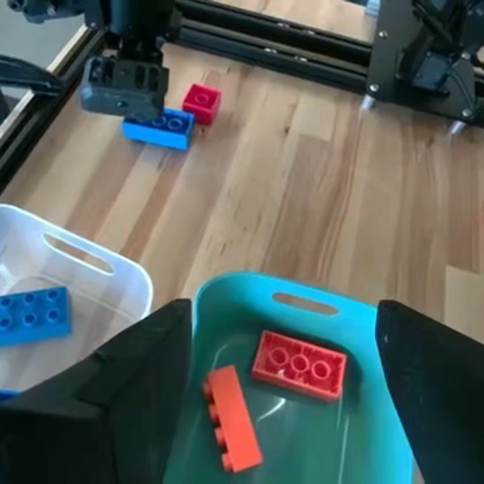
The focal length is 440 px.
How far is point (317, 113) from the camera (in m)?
0.48
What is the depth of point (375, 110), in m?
0.49
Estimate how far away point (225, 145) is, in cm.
43.9
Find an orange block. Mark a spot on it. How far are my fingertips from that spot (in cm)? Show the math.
Where the fingertips would meet: pixel (293, 322), depth: about 11.0 cm
Orange block: pixel (233, 417), depth: about 28.3 cm
Ahead = object depth - fingertip depth = 28.3 - 11.0 = 17.3 cm
Right of the fingertips: about -2.3 cm
Down from the fingertips: about 9.3 cm
Straight-line distance = sqrt(ahead^2 + right^2 + down^2) = sqrt(17.3^2 + (-2.3)^2 + 9.3^2) = 19.8 cm
